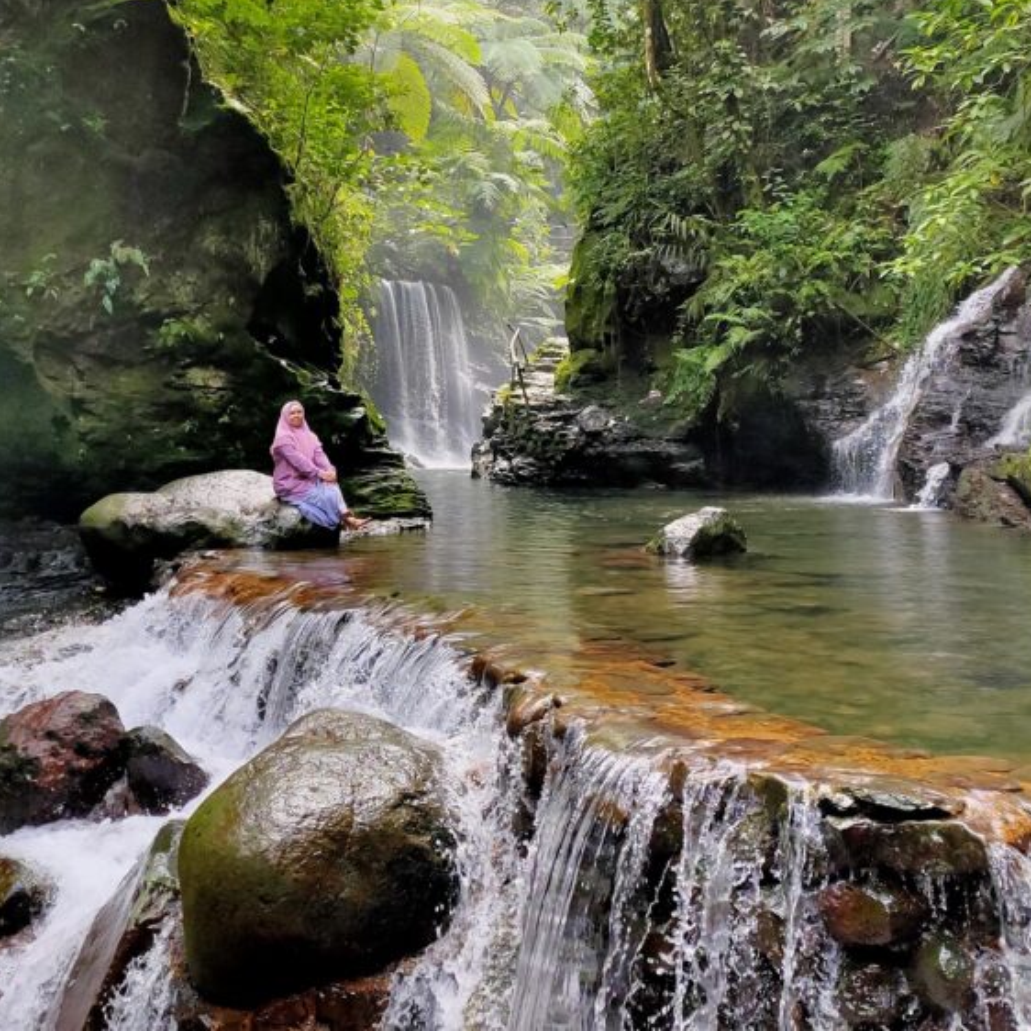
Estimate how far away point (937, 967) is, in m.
3.018
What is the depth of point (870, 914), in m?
3.121
